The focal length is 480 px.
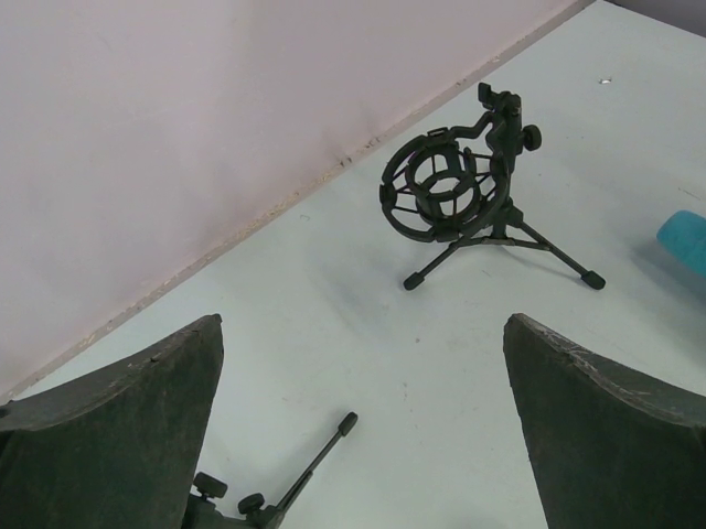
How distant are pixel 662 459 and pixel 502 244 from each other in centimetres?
45.4

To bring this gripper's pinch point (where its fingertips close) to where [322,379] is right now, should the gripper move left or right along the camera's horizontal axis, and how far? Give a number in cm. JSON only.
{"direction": "left", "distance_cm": 3.3}

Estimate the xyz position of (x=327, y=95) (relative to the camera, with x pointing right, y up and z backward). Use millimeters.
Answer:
(-31, 203, -571)

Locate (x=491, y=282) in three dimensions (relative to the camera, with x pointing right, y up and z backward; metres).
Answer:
(0.146, -0.019, -0.494)

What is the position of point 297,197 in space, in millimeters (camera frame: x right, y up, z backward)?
(-72, 87, -626)

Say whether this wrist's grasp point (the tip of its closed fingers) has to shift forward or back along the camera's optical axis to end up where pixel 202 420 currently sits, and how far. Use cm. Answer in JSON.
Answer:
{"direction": "back", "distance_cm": 1.9}

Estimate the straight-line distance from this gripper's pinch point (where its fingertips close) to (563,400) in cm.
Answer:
6.4

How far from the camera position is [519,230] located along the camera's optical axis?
522 mm

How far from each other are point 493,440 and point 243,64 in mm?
435

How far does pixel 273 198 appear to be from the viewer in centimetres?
62.1

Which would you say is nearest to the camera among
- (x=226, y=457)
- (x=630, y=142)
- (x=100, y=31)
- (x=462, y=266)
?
(x=100, y=31)

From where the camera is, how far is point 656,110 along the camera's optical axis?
0.570 metres

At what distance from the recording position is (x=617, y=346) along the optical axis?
43.1cm

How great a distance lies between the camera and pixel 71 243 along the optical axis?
0.498 metres

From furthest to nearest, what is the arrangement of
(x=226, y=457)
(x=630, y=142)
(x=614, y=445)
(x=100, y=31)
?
(x=630, y=142) > (x=226, y=457) > (x=100, y=31) > (x=614, y=445)

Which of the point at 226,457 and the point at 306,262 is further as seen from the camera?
the point at 306,262

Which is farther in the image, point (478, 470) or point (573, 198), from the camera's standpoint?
point (573, 198)

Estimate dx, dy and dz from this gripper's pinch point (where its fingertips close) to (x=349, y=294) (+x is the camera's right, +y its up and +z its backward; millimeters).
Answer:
(-7, -14, -374)

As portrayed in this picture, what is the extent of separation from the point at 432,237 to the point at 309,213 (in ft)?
0.927

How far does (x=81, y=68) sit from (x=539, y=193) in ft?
1.554

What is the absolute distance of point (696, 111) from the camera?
0.557 m

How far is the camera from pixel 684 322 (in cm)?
42.8

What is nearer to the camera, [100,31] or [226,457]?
[100,31]

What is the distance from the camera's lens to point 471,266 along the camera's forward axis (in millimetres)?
510

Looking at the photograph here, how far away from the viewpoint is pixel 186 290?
577 millimetres

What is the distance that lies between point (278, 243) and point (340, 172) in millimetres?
129

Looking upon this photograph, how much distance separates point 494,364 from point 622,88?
1.381 feet
